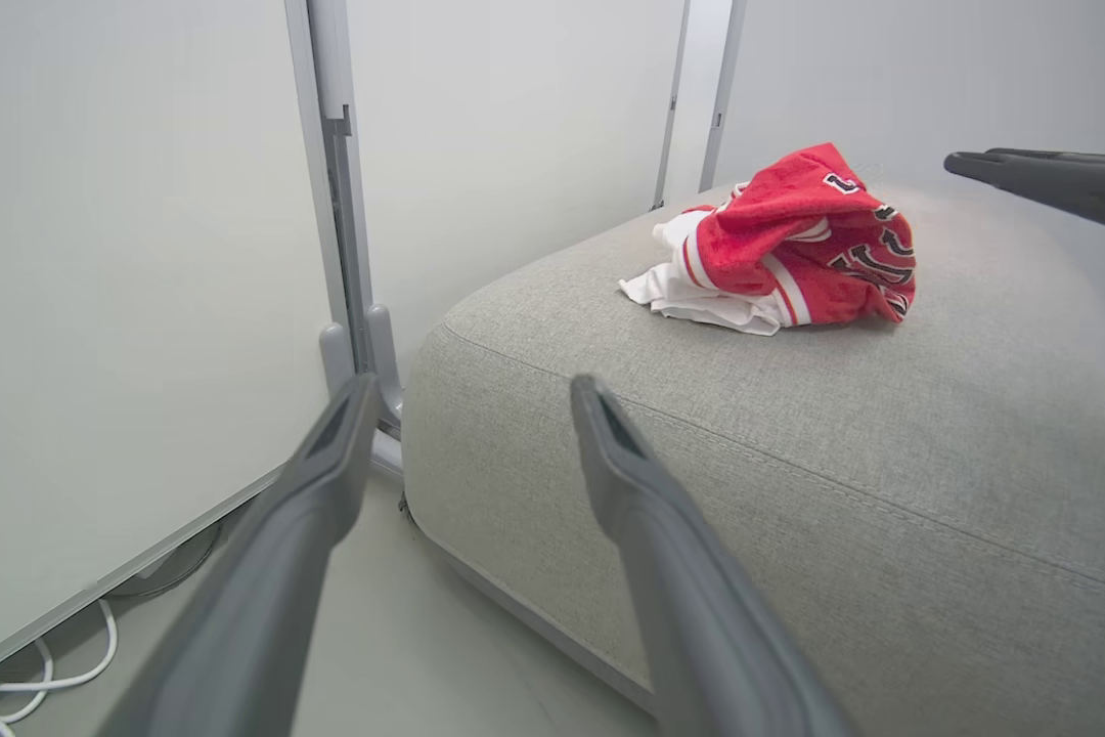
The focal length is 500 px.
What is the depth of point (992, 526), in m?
0.23
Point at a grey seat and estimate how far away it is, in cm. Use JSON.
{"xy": [905, 459], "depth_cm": 26.3}
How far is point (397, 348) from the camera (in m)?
0.79
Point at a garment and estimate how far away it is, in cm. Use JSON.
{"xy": [792, 257], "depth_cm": 35.5}
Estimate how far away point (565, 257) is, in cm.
55.6
